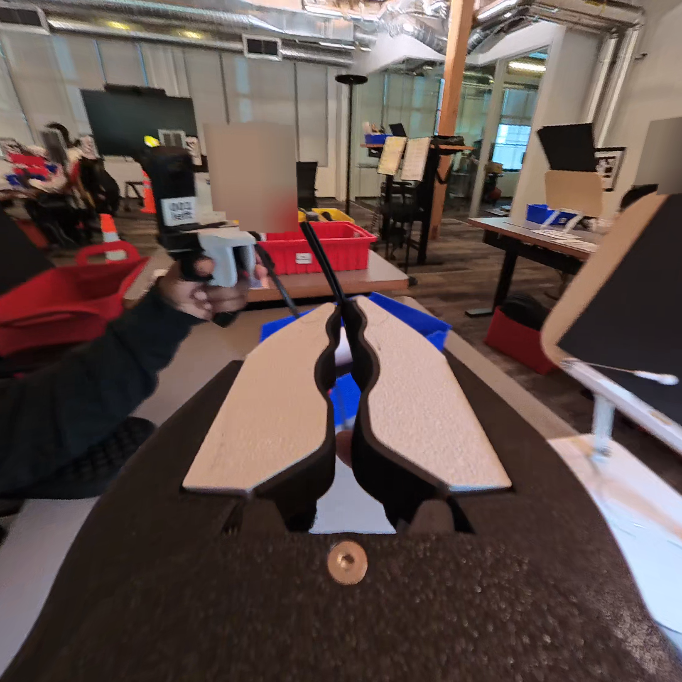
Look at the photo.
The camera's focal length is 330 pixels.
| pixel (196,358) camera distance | 68.9 cm |
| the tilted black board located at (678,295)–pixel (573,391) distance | 176.0 cm |
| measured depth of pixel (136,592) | 4.9 cm |
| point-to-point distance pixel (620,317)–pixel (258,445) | 45.8 cm |
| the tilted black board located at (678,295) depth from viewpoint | 33.4 cm |
